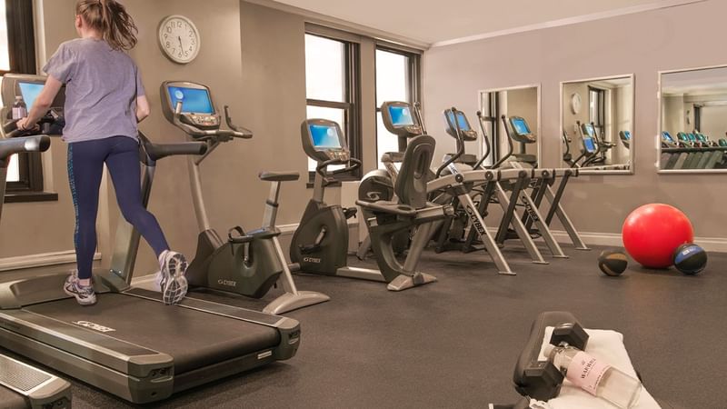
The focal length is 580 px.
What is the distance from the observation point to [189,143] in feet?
10.3

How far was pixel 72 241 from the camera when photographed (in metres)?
4.25

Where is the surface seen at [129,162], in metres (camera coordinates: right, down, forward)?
(-1.19, -0.22, 2.98)

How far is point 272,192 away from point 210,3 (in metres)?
2.01

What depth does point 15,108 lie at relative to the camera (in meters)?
2.91

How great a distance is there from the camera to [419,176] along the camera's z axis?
4.61 m

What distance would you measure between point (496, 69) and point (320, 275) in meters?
3.98

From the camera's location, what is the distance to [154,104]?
4.54 m

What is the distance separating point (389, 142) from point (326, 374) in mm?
5527

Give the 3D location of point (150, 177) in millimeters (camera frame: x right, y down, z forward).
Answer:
(-1235, -155, 3389)

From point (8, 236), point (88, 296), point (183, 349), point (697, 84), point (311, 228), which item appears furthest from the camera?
point (697, 84)

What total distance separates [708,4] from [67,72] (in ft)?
20.2

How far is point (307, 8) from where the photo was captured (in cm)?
616

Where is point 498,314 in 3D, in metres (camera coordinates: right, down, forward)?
(0.86, 0.70, 3.71)

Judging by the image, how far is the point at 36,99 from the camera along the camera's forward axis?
2.83 m

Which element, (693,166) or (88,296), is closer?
(88,296)

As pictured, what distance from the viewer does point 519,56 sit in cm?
737

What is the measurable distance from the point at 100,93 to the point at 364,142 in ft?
14.9

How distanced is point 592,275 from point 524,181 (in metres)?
1.38

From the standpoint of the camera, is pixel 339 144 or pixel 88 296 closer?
pixel 88 296

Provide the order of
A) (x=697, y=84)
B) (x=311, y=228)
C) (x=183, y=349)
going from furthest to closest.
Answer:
(x=697, y=84) > (x=311, y=228) > (x=183, y=349)

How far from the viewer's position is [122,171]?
2.96 metres

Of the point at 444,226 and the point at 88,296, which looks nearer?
the point at 88,296
